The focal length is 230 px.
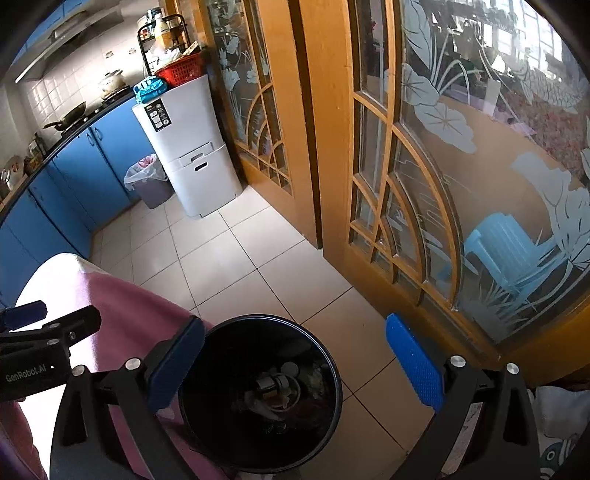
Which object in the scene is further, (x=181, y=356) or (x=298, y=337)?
(x=298, y=337)

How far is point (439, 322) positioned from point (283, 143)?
26.83 inches

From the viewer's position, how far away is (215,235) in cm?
107.2

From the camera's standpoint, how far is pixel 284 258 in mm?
931

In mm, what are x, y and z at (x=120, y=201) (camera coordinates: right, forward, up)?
(-1307, 1303, 374)

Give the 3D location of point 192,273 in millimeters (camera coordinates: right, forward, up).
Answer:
(-461, 944, -102)

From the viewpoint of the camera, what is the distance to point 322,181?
0.604 meters

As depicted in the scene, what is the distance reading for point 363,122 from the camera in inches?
14.89

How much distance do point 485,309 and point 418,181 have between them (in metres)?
0.295

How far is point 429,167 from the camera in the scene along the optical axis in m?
0.307

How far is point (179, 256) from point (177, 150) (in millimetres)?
508

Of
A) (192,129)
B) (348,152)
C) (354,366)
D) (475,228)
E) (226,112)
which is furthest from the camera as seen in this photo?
(226,112)

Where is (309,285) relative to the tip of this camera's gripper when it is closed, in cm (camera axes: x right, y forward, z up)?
(5.4, 71.1, -9.2)

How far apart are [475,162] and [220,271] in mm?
931

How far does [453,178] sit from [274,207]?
35.33 inches

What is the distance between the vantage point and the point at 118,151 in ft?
3.546

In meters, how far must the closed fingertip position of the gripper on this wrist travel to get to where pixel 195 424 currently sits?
0.263

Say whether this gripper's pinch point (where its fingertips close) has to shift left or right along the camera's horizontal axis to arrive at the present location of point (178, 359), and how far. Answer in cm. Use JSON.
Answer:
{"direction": "left", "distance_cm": 4.9}

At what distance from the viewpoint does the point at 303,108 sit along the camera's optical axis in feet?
1.577

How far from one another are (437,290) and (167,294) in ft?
3.302

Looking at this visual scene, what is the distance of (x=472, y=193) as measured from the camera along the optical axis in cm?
26.4

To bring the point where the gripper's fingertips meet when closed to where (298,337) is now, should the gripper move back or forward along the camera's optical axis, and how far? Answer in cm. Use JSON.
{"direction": "forward", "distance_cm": 16.1}

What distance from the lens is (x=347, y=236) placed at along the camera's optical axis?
25.56 inches

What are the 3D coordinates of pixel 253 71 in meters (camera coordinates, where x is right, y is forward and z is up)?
(-0.134, 0.558, 0.584)

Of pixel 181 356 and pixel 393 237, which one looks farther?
pixel 393 237

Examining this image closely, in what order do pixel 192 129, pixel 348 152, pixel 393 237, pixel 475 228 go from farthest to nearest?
pixel 192 129 > pixel 393 237 > pixel 348 152 > pixel 475 228

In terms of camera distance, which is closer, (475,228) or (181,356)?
(181,356)
